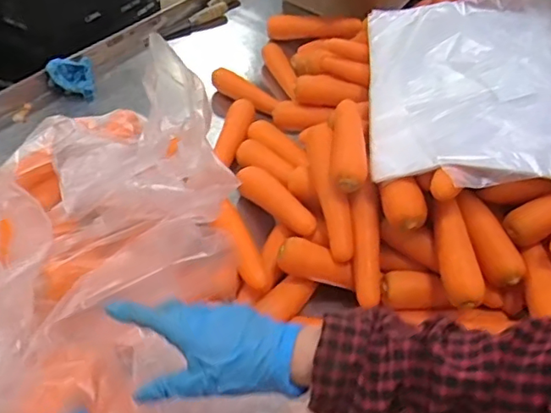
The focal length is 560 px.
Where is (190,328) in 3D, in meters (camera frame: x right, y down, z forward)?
(-0.070, 0.101, 0.472)

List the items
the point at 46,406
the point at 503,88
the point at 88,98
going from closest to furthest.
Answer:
the point at 46,406
the point at 503,88
the point at 88,98

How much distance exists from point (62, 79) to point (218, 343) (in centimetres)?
64.3

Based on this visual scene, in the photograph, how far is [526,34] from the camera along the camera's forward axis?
0.757m

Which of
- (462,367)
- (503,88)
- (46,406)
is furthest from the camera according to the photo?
(503,88)

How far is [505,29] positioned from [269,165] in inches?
15.49

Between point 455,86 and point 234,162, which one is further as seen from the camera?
point 234,162

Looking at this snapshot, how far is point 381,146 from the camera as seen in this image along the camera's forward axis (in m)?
0.672

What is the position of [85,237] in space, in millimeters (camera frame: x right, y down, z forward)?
(-214, 34, 646)

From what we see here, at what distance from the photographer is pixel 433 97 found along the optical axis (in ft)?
2.311

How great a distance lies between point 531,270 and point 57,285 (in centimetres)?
50.9

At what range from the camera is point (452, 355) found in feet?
1.317

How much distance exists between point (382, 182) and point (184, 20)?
65.7 cm

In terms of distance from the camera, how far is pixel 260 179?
762 mm

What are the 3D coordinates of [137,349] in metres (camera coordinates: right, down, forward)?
(-0.135, 0.141, 0.569)

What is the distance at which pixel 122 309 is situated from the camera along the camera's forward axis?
515mm

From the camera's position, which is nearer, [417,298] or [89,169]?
[89,169]

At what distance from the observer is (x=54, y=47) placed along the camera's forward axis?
1725 mm

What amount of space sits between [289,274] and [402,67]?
327mm

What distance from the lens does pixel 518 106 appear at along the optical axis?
25.80 inches

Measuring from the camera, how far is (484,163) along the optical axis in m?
0.614

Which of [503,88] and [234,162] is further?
[234,162]

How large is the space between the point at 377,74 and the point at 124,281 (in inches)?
17.51
